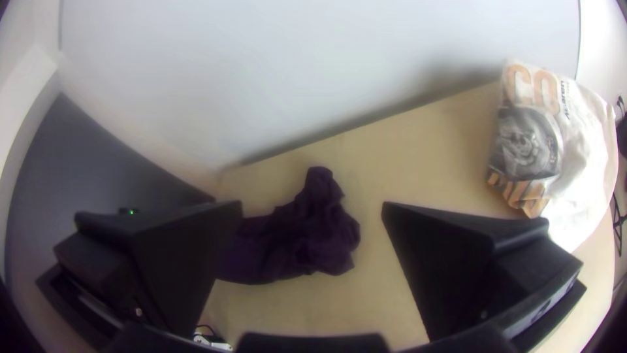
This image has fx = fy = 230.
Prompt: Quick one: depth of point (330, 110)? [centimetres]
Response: Around 73.6cm

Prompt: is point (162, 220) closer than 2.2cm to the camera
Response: No

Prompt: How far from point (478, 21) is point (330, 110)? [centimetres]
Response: Around 54.0cm

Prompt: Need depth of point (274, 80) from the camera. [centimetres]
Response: Around 66.1cm

